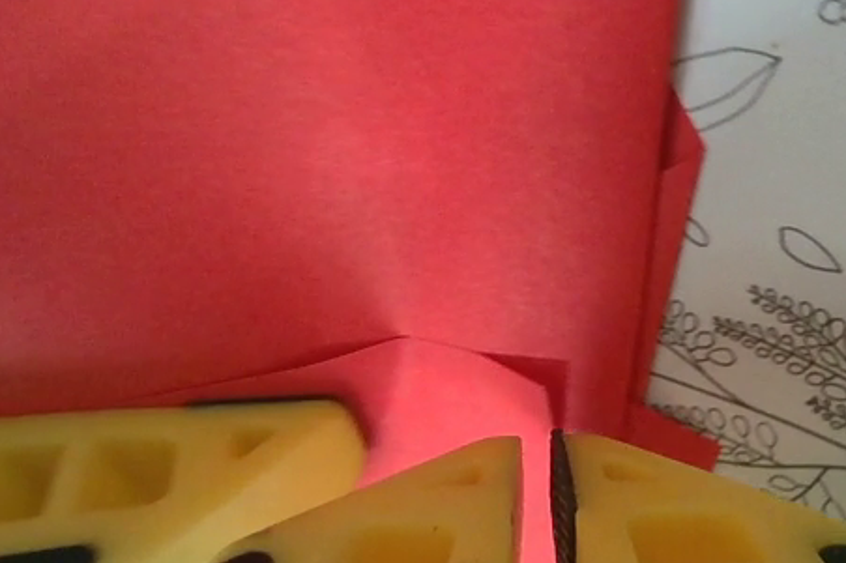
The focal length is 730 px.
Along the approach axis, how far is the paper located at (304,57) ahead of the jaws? Approximately 0.8 in.
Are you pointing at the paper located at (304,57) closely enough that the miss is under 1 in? no
